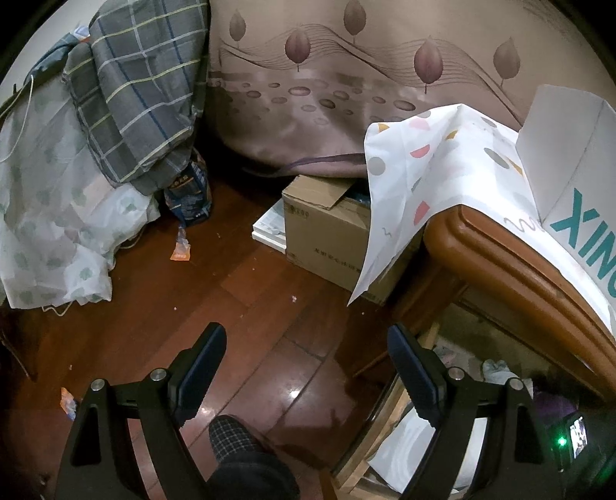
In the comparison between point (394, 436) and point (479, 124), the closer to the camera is point (394, 436).
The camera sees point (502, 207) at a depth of 0.11 m.
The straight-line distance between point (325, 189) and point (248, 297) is 0.34 m.
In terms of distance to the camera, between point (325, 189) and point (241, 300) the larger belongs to point (241, 300).
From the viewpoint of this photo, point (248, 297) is 0.60 m away.
